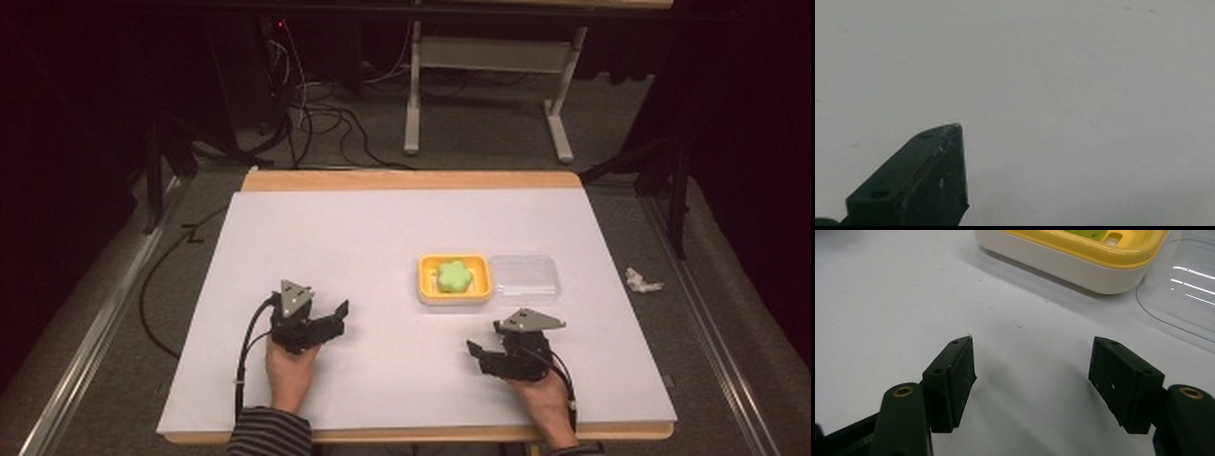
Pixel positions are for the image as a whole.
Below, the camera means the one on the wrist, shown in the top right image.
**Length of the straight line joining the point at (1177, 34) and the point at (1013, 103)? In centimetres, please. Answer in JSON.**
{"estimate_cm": 13.6}

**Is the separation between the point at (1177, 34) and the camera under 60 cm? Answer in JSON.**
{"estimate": true}

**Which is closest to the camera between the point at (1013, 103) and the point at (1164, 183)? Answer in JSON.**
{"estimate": "point at (1164, 183)"}

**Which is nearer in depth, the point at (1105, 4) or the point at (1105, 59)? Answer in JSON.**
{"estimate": "point at (1105, 59)"}

